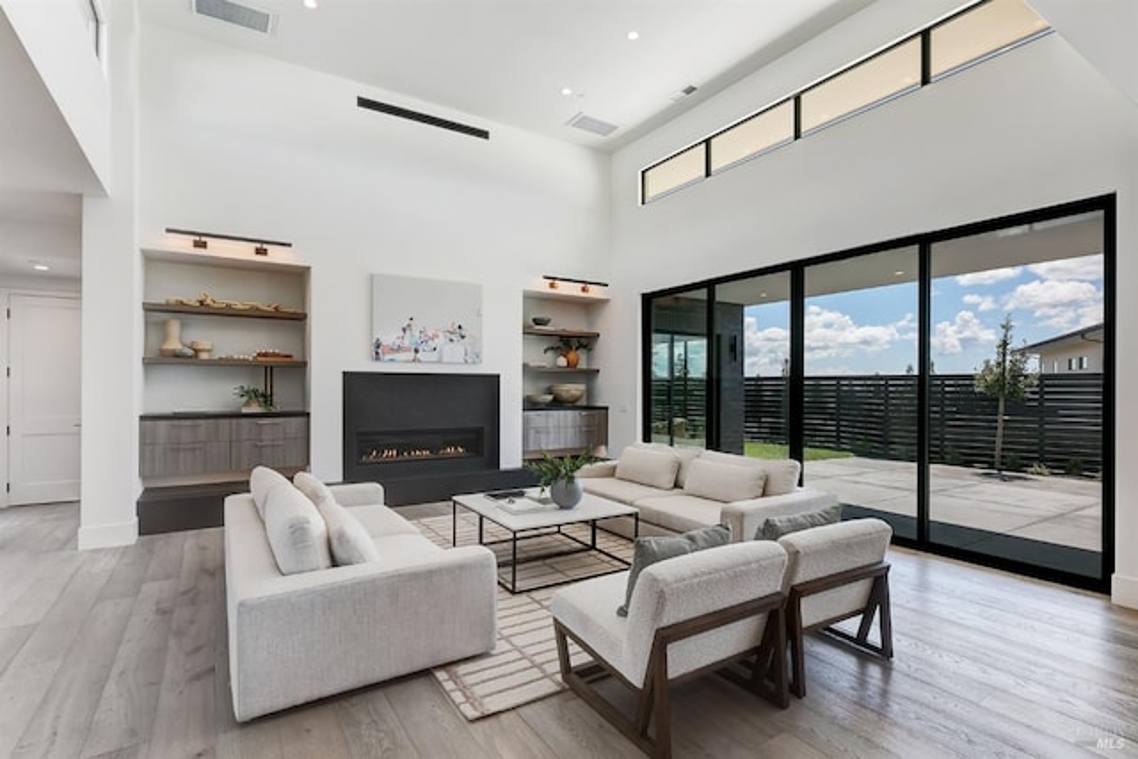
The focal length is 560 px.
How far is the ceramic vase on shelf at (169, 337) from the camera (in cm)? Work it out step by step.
Edges: (176, 318), (169, 356)
Real size: about 38.2 cm
Size in pixels = sqrt((176 - 169)^2 + (356 - 318)^2) = 39 px
Depth = focal length * real size / size in pixels = 560 * 38.2 / 39 = 548.5 cm
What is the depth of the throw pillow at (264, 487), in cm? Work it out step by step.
Edges: (284, 476), (258, 514)
Real size: about 29.1 cm
Size in pixels = sqrt((284 - 258)^2 + (514 - 476)^2) = 46 px
Depth = focal length * real size / size in pixels = 560 * 29.1 / 46 = 354.3 cm
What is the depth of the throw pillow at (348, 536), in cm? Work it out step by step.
Edges: (333, 499), (351, 565)
Real size: about 32.2 cm
Size in pixels = sqrt((351 - 333)^2 + (565 - 499)^2) = 68 px
Depth = focal length * real size / size in pixels = 560 * 32.2 / 68 = 265.2 cm
